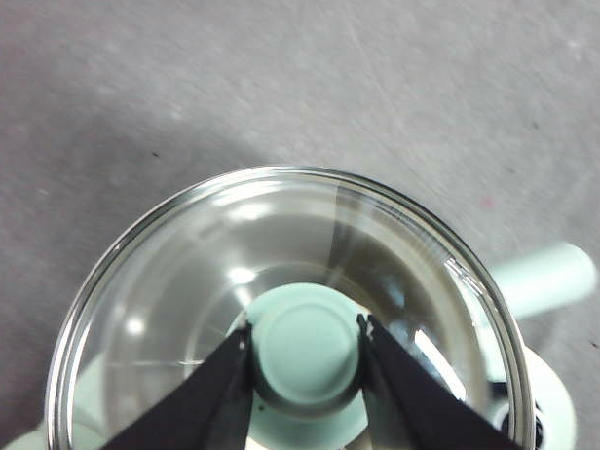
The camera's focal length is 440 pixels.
Tell me the distance between point (x=538, y=206) and point (x=404, y=155). Give it in cm.
11.7 centimetres
What's the length of the vector from point (x=40, y=393) to point (x=87, y=435)? Give it in cm.
18.7 centimetres
is point (x=538, y=206) more distant from the lens than point (x=40, y=393)
yes
